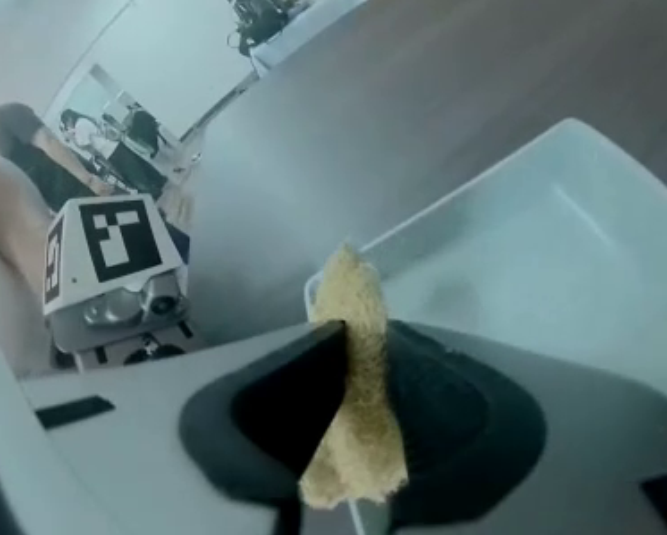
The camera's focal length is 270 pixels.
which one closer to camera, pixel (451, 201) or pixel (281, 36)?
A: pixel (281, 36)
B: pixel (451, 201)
B
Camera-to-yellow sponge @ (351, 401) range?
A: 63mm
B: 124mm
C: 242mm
B
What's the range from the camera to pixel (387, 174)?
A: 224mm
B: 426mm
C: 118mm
A
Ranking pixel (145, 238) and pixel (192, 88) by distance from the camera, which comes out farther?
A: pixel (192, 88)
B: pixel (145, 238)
A
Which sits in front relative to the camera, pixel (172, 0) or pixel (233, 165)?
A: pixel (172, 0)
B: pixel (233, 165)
B
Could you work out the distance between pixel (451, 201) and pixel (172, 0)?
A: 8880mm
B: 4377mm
B
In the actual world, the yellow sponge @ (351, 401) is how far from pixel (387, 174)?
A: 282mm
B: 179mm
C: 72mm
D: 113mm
B
